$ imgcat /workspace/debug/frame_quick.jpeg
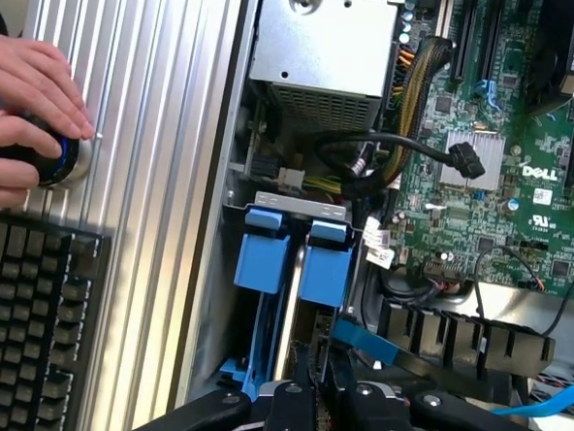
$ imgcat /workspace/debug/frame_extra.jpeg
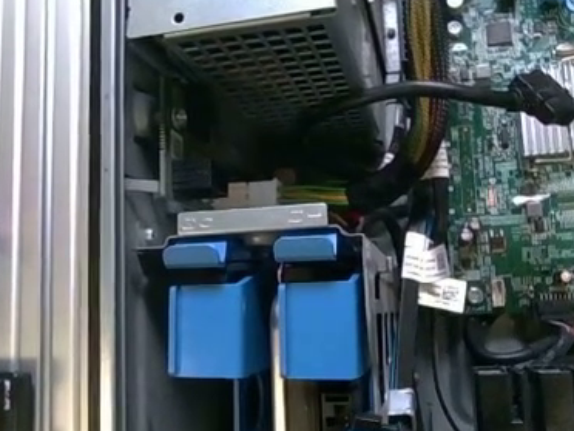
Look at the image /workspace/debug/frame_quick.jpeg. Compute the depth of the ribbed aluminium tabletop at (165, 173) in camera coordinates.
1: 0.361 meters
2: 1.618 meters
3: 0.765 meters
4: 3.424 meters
1
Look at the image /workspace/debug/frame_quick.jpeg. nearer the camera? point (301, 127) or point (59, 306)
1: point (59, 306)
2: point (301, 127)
2
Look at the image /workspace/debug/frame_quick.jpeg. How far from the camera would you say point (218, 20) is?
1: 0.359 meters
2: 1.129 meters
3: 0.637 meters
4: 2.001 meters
1
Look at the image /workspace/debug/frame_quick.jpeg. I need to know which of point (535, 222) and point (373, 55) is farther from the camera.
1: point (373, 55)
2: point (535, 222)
2
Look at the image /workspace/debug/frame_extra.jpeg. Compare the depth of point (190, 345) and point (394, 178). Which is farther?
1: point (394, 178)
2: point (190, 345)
1
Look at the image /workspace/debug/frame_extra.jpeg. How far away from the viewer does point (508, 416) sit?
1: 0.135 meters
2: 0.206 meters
2
